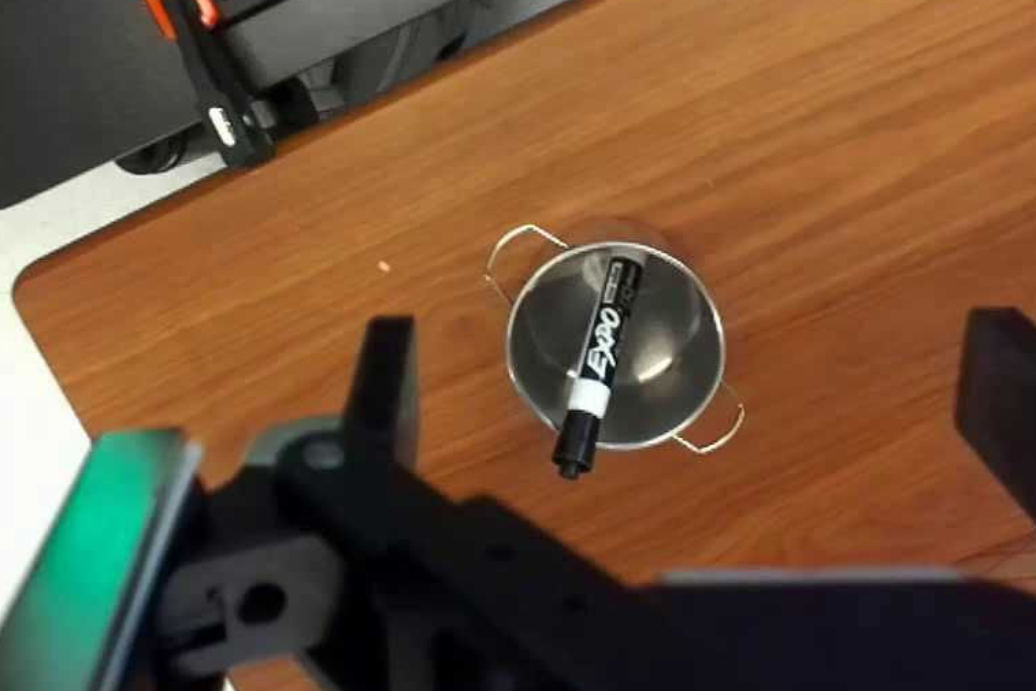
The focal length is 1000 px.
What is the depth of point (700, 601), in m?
0.09
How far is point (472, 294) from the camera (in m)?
0.51
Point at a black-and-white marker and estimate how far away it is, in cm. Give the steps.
Position in the image: (601, 353)
Endpoints: (566, 478), (625, 256)
Size in the image = √((625 − 566)² + (478 − 256)²) = 230 px
True size ≈ 10.8 cm
Depth = focal length × true size ÷ size in the image = 1000 × 10.8 ÷ 230 = 47.0 cm
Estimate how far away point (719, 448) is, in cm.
51.9
